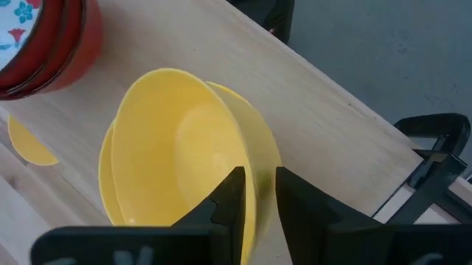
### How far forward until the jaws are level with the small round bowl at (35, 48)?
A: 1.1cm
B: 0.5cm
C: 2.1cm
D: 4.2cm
D

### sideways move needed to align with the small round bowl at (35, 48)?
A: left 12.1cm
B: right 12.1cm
A

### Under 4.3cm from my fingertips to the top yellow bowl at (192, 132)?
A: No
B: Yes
A

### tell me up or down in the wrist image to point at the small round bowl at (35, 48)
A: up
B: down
A

